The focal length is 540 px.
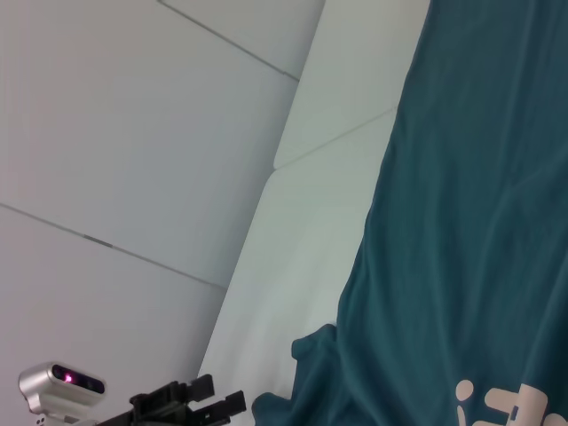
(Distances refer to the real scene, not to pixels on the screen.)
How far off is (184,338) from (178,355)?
0.027m

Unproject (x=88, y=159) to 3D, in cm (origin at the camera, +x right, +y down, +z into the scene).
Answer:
(-30.8, -8.6, 82.9)

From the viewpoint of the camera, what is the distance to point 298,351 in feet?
1.716

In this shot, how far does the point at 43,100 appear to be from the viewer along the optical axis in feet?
2.665

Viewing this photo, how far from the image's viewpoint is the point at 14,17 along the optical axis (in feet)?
2.646

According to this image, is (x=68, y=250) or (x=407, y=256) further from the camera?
(x=68, y=250)

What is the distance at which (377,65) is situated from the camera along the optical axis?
2.200 ft

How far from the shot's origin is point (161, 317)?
2.783ft

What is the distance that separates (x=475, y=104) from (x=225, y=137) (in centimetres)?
53.3

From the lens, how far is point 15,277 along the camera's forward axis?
77.8 centimetres

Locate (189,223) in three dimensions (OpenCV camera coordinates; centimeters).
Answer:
(-16.3, 1.3, 87.8)

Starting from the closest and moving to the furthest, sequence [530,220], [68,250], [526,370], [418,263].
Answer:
[526,370]
[530,220]
[418,263]
[68,250]

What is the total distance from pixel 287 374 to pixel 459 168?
0.276m

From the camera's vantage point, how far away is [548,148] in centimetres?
35.6

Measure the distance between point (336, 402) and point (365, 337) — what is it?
5.9 cm

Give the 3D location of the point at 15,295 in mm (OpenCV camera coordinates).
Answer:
(-391, 114, 775)

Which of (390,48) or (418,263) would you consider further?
(390,48)

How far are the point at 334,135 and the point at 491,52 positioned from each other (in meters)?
0.271

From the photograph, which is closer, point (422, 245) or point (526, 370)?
point (526, 370)

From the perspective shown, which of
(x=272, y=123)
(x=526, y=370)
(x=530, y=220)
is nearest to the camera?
(x=526, y=370)

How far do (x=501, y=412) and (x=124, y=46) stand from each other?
77.6 cm

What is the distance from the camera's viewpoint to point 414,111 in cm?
53.1

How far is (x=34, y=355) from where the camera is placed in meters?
0.777
